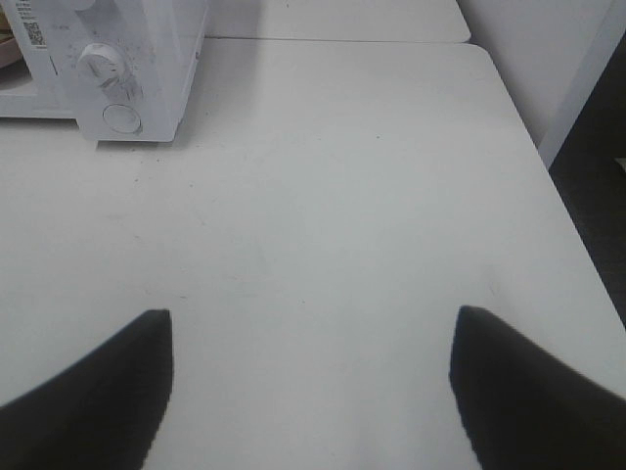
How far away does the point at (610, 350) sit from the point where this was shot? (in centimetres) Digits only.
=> 38.3
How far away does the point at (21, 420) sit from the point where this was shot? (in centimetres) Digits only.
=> 7.1
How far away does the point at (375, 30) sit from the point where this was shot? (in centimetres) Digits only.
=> 71.7
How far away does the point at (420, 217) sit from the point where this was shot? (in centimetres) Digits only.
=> 47.2
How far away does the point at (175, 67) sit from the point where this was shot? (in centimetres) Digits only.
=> 51.1
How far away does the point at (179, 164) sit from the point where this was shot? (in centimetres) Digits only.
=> 51.3
